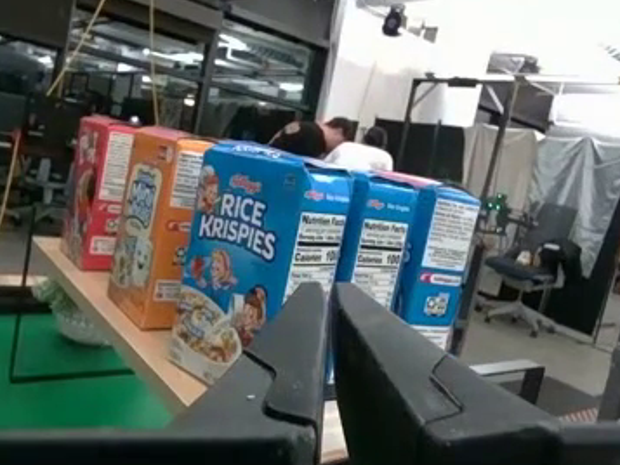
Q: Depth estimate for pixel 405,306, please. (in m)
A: 0.3
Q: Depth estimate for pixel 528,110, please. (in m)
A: 4.5
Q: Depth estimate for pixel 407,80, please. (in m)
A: 4.7
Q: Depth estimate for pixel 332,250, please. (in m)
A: 0.3
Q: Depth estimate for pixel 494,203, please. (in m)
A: 4.1
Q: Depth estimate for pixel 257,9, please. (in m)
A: 4.4
